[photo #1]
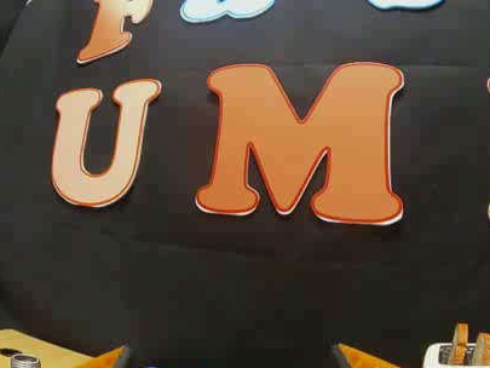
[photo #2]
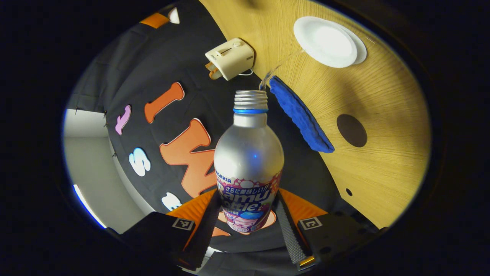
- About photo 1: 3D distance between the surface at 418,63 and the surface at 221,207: 19.0 inches
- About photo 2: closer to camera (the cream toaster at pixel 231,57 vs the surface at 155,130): the cream toaster at pixel 231,57
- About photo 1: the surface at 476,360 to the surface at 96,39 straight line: 49.0 inches
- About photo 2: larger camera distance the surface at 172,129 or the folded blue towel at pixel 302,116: the surface at 172,129
